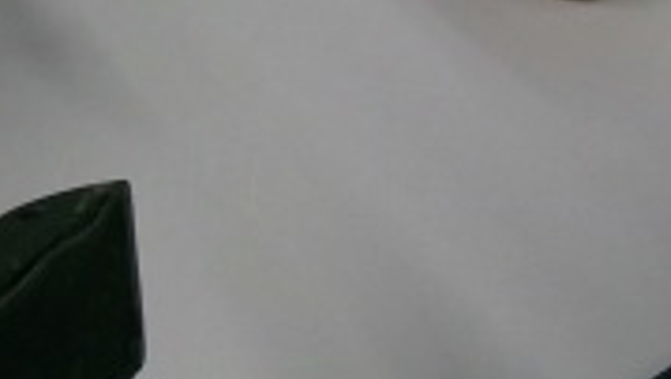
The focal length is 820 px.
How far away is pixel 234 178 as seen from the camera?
232 mm

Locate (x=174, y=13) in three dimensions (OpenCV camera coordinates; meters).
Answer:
(-0.052, -0.058, 0.276)

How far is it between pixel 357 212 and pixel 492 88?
0.054 m

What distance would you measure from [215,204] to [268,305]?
1.41 inches

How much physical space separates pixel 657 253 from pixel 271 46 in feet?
0.436

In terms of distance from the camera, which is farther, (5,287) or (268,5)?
(268,5)

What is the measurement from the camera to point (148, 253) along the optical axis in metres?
0.224

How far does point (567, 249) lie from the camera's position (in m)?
0.197

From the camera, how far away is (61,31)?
0.282 m

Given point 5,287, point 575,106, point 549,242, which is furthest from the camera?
point 575,106

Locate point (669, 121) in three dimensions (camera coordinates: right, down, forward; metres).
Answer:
(0.091, -0.018, 0.211)

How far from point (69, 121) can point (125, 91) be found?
1.8 centimetres

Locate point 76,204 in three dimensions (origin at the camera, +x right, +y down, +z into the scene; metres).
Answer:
(-0.023, 0.001, 0.079)

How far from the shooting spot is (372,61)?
24.6 cm

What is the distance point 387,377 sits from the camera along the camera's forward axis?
190mm

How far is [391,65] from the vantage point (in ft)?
0.799

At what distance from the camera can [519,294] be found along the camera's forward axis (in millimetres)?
194

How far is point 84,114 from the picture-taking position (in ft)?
0.848

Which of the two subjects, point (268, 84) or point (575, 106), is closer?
point (575, 106)

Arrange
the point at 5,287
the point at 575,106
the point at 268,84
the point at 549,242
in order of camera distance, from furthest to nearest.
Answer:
the point at 268,84
the point at 575,106
the point at 549,242
the point at 5,287

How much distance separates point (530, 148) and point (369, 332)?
66 mm

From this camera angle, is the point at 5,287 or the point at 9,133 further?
the point at 9,133

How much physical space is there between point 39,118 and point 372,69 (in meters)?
0.103
